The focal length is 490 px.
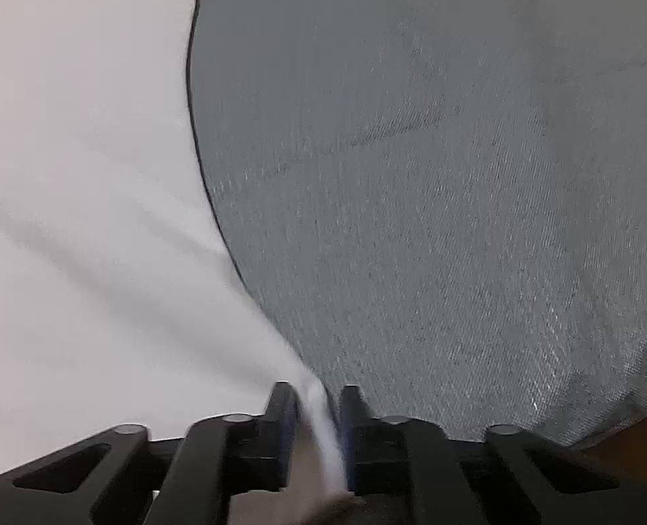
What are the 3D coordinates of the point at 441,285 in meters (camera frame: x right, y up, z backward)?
(0.049, -0.009, -0.202)

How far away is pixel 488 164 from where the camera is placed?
0.226 metres

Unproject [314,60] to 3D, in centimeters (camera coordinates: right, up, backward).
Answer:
(-0.5, 11.2, -26.1)

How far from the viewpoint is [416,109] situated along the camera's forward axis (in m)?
0.241

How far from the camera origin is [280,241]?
0.215 m

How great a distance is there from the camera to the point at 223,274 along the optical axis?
20.8 centimetres

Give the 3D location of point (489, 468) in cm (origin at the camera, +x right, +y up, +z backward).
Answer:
(3.0, -3.7, -8.1)

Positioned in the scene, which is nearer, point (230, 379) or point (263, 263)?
point (230, 379)

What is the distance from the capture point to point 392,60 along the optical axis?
0.846 ft

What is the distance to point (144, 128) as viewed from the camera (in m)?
0.249

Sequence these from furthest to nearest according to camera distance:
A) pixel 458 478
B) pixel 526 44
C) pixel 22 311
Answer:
1. pixel 526 44
2. pixel 22 311
3. pixel 458 478

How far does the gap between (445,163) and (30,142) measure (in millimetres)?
233

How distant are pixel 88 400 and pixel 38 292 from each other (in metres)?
0.063

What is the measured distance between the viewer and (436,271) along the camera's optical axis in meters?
0.204

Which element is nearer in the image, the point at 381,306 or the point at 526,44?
the point at 381,306

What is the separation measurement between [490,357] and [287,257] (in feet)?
0.307

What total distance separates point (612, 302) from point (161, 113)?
0.798 ft

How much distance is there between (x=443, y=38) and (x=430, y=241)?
0.136 m

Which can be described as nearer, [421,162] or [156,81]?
[421,162]

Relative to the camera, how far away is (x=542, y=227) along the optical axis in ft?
0.688

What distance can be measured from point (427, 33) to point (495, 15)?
53 mm

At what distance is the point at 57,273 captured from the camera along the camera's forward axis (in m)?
0.214

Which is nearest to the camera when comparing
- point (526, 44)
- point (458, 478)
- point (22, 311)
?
point (458, 478)
